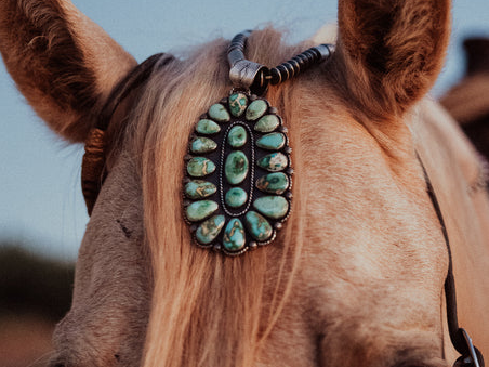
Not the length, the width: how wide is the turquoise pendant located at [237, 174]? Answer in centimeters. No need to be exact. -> 7 cm
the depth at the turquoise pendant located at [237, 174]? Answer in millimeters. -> 572 mm
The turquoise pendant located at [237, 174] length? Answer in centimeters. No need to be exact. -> 10 cm
